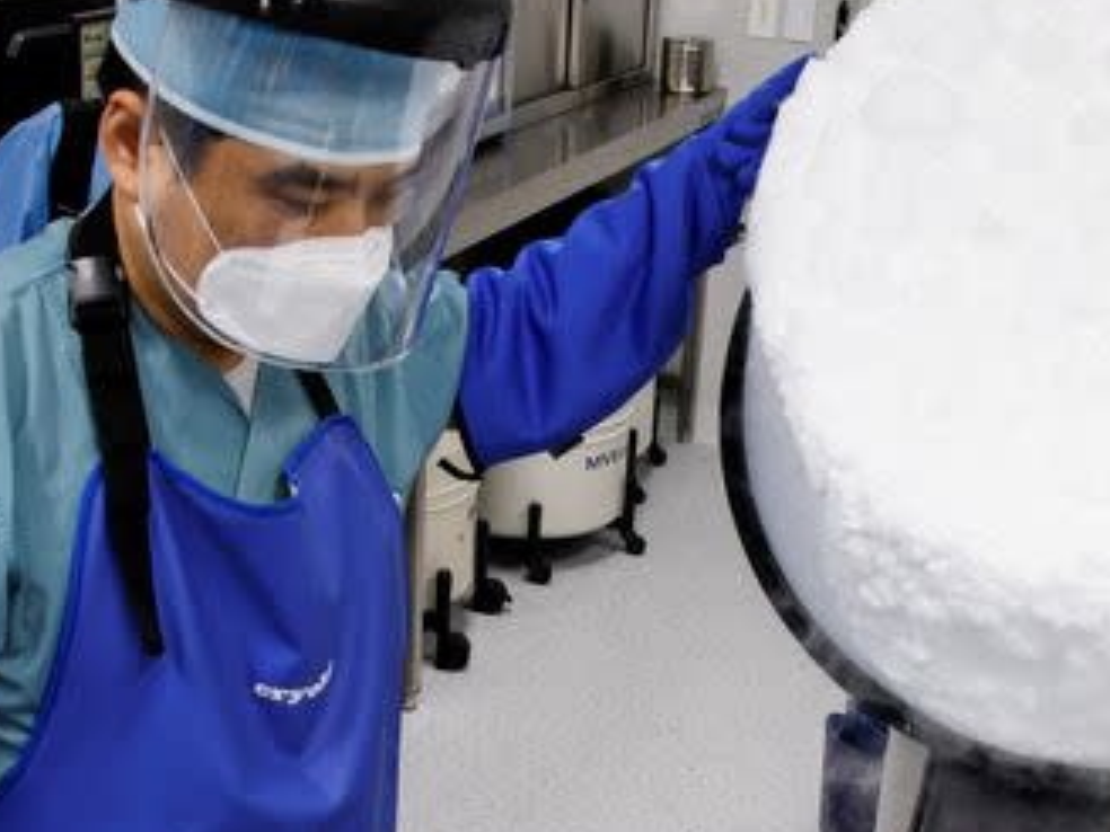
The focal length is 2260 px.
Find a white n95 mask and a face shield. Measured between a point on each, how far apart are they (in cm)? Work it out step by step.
White n95 mask: pixel (296, 292), depth ≈ 157.2 cm
Face shield: pixel (313, 113), depth ≈ 151.5 cm
Offset in the image plane ≈ 11.1 cm
Depth offset = 157.2 - 151.5 = 5.7 cm
Straight-line distance = sqrt(offset in the image plane^2 + depth offset^2) = sqrt(11.1^2 + 5.7^2) = 12.5 cm
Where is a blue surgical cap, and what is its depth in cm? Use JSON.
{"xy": [282, 72], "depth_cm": 149.0}
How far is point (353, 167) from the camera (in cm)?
155.4
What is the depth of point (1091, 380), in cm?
129.9
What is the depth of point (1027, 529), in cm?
126.9
